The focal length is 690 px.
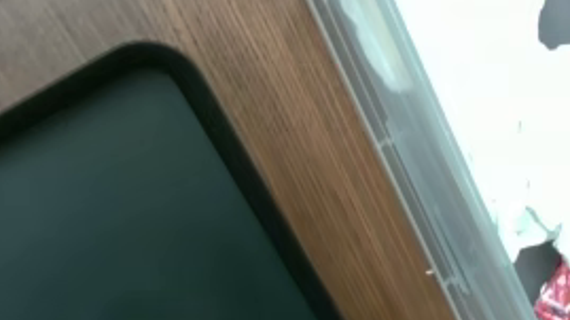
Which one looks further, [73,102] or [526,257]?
[526,257]

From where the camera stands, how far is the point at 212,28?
33.7 centimetres

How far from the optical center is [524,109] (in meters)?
0.33

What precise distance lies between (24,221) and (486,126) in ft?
0.73

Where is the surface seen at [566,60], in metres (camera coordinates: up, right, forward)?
(0.049, 0.140, 0.339)

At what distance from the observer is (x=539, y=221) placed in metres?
0.34

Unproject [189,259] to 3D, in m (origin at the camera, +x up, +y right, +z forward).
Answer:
(-0.050, -0.047, 0.342)

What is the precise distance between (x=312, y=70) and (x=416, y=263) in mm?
116

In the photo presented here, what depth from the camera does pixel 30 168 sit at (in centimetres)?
32.7

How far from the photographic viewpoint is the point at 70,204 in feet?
1.09

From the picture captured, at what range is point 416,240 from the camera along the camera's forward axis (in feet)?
1.19

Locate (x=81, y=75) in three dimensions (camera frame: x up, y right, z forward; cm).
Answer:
(3.6, -8.9, 31.9)

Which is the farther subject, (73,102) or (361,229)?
(361,229)

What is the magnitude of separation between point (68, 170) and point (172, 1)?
9.2 cm

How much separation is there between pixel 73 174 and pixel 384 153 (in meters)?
0.15

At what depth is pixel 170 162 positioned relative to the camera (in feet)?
1.10

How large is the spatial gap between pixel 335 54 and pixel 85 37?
0.383ft

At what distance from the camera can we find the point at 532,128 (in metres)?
0.33

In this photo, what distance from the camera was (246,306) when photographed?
34.9cm

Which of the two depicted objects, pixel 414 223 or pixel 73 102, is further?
pixel 414 223

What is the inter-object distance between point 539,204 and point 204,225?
0.17m
